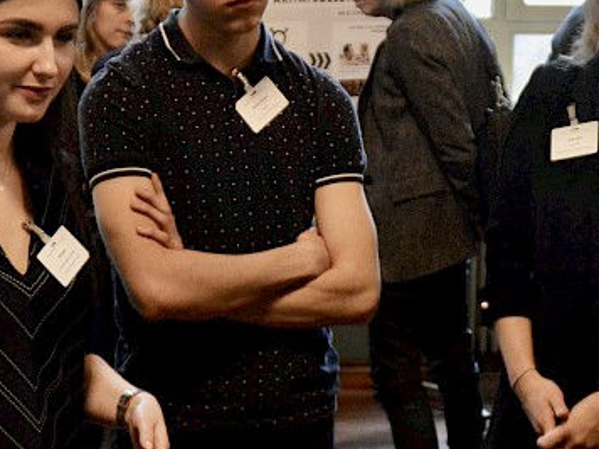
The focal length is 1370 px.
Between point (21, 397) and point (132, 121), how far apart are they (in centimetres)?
50

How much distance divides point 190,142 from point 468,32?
1833 mm

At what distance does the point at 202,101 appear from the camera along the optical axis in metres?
2.05

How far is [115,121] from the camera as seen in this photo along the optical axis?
2.03 metres

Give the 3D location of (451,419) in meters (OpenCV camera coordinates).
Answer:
(0.42, 0.53, 3.77)

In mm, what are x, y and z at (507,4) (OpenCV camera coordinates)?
(868, -921, 5673)

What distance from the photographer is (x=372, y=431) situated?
15.8 feet

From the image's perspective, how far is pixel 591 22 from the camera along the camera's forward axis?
2.41 m

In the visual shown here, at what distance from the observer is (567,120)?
2345 mm

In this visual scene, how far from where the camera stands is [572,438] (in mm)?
2202

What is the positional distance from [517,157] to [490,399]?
290 centimetres

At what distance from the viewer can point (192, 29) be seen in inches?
81.8

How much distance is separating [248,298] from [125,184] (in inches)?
9.6

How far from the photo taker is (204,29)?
6.77 feet

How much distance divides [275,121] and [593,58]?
0.66m

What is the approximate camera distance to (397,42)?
12.0 feet

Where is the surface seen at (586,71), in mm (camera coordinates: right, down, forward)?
(502, -268, 2381)
